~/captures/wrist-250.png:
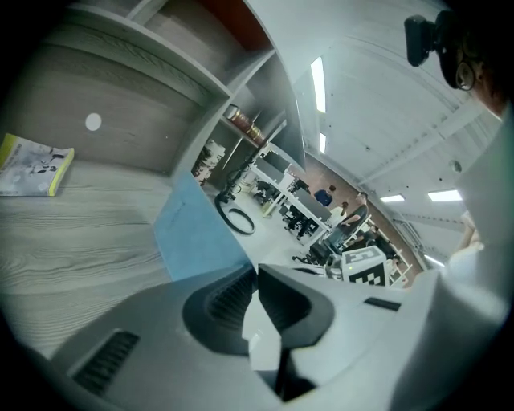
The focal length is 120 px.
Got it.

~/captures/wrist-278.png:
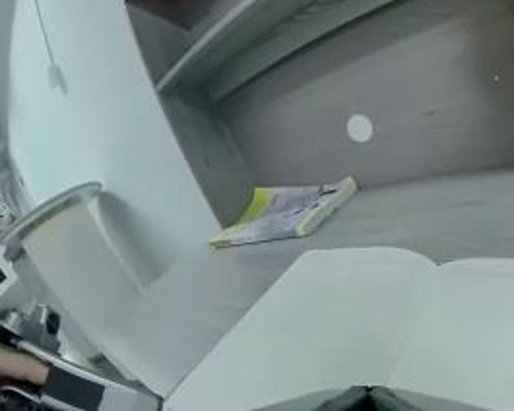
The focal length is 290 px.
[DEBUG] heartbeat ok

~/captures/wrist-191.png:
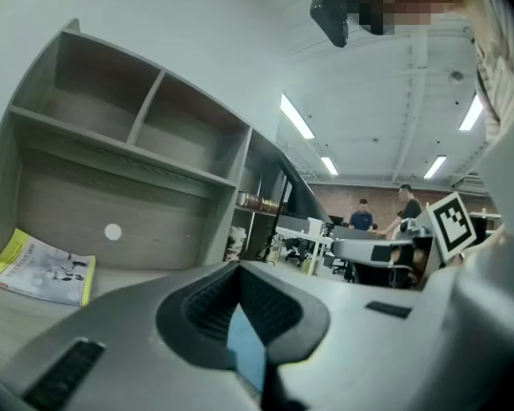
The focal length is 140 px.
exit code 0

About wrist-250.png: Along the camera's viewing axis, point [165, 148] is 0.35 metres out.
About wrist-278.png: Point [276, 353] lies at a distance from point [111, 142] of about 1.10 metres.
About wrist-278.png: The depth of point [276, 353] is 0.22 metres.
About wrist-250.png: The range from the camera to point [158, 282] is 0.14 metres.
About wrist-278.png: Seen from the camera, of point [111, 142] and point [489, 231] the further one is point [111, 142].
